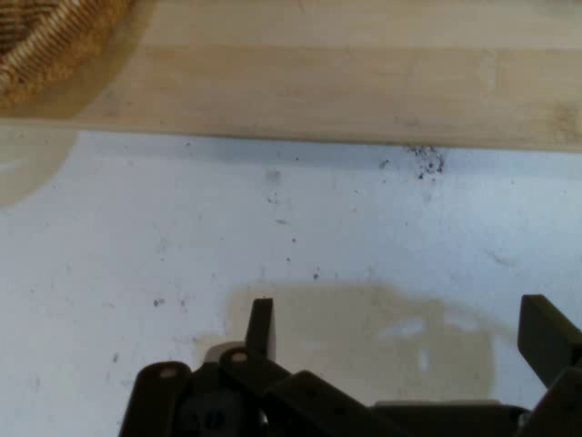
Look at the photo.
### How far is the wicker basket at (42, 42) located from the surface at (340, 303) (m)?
My estimate is 0.176 metres.

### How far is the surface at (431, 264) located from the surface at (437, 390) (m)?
My estimate is 0.059 metres.

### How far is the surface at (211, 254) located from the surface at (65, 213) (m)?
My estimate is 0.085 metres.

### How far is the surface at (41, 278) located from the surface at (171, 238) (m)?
My estimate is 0.076 metres.

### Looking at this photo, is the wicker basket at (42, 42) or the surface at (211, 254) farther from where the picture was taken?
Farther: the surface at (211, 254)

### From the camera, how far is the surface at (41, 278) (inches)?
Roughly 11.8 inches.

